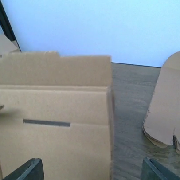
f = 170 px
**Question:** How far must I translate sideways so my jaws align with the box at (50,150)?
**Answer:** 0.042 m left, approximately.

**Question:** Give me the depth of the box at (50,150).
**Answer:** It's about 0.175 m away.

